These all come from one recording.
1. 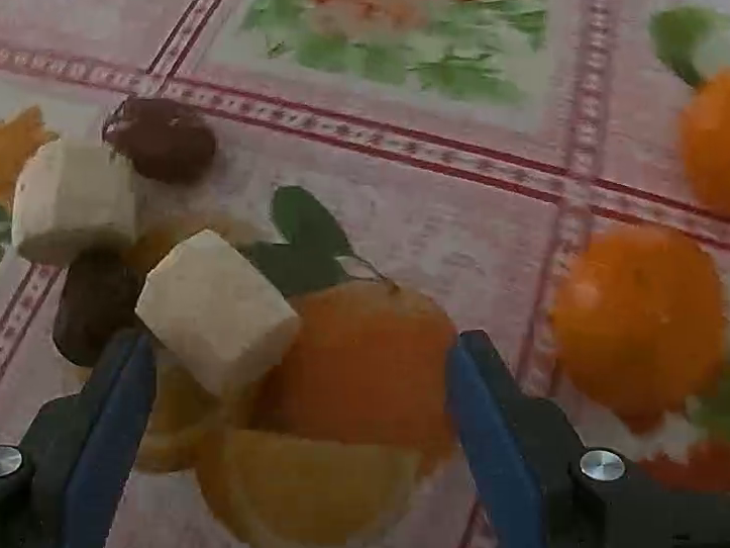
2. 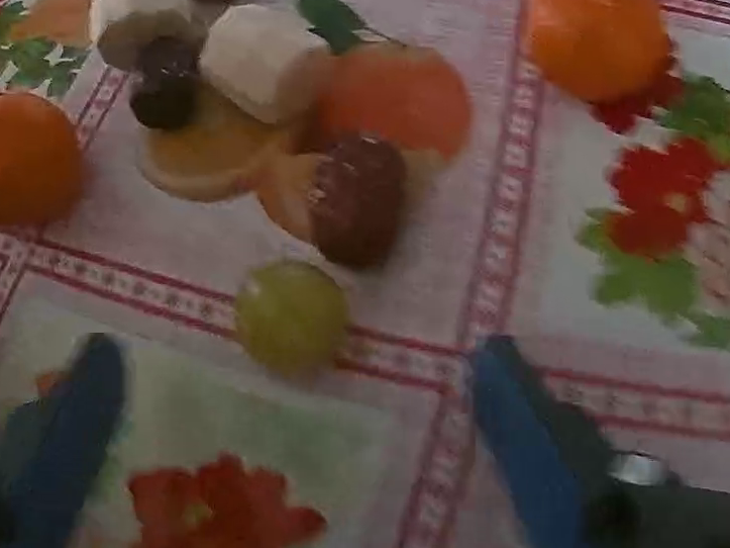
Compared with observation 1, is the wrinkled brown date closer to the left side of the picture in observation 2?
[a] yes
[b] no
b
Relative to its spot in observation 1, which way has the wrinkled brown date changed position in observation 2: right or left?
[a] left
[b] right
b
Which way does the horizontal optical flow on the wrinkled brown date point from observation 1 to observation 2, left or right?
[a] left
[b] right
b
